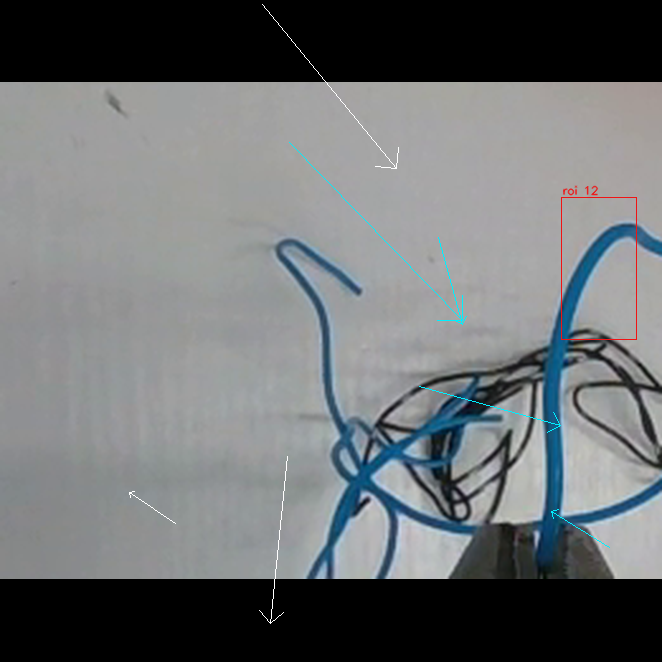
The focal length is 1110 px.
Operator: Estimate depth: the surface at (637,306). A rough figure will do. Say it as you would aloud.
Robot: Twelve inches
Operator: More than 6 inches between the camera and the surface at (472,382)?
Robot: Yes
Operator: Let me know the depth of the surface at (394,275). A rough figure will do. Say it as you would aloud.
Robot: Twelve inches
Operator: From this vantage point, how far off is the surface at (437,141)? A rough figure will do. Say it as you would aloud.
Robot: Twelve inches
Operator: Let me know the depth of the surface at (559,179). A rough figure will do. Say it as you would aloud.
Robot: Twelve inches
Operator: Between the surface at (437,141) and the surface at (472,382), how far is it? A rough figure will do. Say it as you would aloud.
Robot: Three inches
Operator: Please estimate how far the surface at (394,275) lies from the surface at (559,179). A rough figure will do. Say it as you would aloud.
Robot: Two inches
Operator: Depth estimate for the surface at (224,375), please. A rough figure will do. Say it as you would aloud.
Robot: Twelve inches
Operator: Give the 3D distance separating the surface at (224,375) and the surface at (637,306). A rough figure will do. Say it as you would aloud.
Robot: Five inches
